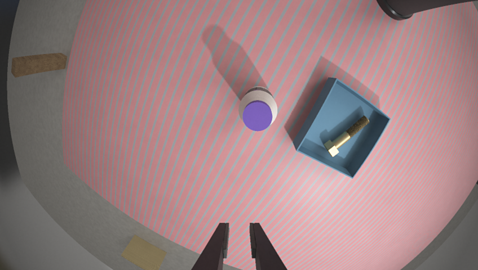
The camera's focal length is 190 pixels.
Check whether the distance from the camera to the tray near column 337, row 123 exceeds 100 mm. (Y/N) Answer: Y
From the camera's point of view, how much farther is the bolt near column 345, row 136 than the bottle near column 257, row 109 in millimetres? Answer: 77 mm
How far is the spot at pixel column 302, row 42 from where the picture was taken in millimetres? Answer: 240 mm
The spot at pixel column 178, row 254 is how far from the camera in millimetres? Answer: 1812 mm
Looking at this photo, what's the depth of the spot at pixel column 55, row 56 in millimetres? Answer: 999 mm
